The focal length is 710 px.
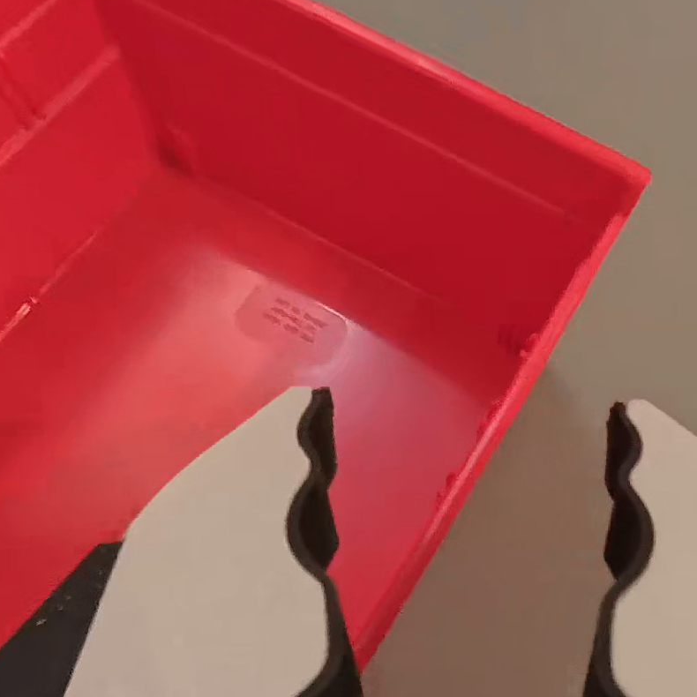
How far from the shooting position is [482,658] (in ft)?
0.75

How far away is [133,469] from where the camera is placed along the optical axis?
0.899ft

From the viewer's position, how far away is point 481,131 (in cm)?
21.7

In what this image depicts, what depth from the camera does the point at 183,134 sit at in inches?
12.42

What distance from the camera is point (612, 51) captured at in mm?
353

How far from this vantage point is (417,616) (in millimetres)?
238

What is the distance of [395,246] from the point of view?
0.929 feet
